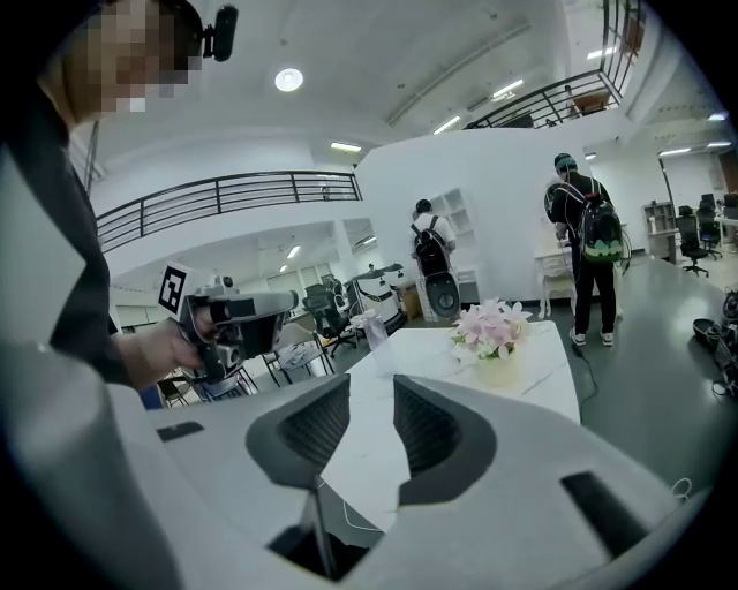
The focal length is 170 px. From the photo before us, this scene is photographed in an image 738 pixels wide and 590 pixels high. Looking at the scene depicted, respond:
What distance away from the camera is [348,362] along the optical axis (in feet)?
7.372

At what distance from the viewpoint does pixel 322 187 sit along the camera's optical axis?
3428 mm

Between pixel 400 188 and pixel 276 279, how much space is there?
5.265 meters

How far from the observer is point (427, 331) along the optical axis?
2.557 feet

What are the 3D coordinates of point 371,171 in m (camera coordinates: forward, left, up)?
(3.318, -0.017, 2.524)

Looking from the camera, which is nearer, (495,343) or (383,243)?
(495,343)

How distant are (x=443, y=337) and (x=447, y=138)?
9.566 ft

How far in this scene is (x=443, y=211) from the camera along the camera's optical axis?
239.1cm

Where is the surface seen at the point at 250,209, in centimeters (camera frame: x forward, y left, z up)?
(252.6, 209.5, 138.9)

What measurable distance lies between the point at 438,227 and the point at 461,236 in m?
0.905

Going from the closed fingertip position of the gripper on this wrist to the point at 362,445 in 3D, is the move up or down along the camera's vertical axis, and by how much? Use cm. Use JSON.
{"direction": "down", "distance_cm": 28.7}

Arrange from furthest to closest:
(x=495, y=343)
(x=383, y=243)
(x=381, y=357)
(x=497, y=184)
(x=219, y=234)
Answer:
1. (x=383, y=243)
2. (x=219, y=234)
3. (x=497, y=184)
4. (x=381, y=357)
5. (x=495, y=343)

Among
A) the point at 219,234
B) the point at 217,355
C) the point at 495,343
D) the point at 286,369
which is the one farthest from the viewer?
the point at 219,234

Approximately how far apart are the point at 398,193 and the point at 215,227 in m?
3.241

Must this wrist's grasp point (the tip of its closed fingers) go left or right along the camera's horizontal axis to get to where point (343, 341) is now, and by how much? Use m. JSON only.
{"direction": "left", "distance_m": 0.455}

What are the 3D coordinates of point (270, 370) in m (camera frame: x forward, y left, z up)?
(1.955, 1.306, -1.063)

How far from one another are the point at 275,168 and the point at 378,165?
85.15 inches

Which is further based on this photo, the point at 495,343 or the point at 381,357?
the point at 381,357

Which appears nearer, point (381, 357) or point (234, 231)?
point (381, 357)

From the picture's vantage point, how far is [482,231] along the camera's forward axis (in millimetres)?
2135

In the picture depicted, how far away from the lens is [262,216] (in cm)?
264.3

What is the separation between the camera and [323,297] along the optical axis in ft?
7.949

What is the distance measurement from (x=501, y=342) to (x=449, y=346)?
1.024 feet

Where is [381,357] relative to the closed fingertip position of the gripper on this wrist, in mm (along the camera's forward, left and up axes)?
(410, -38, -161)

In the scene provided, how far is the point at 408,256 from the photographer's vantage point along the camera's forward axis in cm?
323.0

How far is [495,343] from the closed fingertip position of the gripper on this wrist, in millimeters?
332

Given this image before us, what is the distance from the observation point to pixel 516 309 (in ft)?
0.986
